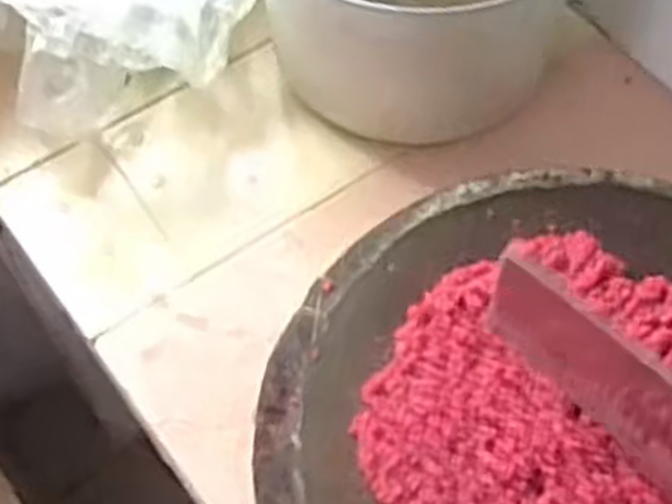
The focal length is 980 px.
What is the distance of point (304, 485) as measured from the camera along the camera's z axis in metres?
0.523

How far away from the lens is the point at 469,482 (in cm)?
51.4

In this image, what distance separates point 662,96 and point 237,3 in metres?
0.320

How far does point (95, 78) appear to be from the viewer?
27.96 inches

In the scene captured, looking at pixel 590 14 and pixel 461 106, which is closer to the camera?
pixel 461 106

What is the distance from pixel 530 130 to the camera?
71.2cm

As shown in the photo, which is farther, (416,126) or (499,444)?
(416,126)

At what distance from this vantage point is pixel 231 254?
2.225ft

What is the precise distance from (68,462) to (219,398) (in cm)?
91.6

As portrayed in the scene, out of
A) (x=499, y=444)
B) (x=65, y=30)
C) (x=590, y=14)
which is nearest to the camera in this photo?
(x=499, y=444)

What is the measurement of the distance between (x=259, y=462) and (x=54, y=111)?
0.317 meters

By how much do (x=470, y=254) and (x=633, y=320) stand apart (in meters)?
0.104

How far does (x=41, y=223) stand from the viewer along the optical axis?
69.3 centimetres

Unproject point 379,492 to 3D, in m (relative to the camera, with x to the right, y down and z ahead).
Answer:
(0.023, 0.129, 0.518)

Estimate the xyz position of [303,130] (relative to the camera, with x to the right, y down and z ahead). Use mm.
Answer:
(-24, -88, 727)

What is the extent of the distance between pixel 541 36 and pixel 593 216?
5.42 inches

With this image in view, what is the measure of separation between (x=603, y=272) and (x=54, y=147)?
40.6cm

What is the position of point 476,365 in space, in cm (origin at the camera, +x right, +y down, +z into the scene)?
(8.0, 6.4, 55.0)

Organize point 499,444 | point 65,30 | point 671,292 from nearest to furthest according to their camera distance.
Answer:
point 499,444 < point 671,292 < point 65,30

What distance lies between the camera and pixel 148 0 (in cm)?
66.8

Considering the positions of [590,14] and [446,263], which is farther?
[590,14]

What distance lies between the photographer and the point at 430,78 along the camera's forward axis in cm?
65.9

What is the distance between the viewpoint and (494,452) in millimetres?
519
